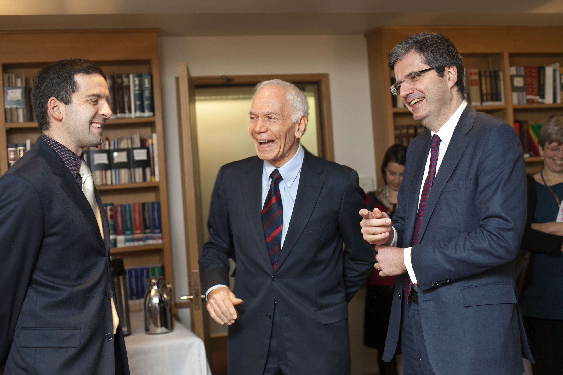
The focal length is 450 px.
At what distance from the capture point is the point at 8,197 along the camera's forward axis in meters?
1.35

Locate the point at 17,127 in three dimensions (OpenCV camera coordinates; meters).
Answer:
(-2.06, -0.47, 3.49)

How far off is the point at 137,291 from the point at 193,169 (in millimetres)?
1462

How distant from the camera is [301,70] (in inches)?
161

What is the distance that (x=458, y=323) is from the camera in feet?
4.63

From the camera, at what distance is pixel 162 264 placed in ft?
12.4

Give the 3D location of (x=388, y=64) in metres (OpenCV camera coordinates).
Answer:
(0.43, -0.50, 1.81)

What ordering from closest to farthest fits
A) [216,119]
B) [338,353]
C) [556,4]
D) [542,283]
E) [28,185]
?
[28,185] < [338,353] < [542,283] < [556,4] < [216,119]

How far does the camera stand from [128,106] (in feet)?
11.9

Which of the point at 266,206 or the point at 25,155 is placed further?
the point at 266,206

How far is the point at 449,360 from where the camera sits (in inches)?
55.9

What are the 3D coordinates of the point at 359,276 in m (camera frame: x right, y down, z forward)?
(0.34, 0.39, 1.97)

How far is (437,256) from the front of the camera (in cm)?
138

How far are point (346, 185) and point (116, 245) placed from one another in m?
2.43

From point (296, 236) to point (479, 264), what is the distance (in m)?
0.68

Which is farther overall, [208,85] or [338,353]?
[208,85]

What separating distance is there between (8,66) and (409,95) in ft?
11.0

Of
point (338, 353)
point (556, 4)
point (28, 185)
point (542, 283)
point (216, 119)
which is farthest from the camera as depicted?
point (216, 119)

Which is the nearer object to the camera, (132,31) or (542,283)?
(542,283)

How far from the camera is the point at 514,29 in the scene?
4102 mm

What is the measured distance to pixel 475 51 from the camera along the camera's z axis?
4027 mm

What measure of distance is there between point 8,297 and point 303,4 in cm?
263

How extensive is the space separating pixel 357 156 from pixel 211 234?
2.46 meters
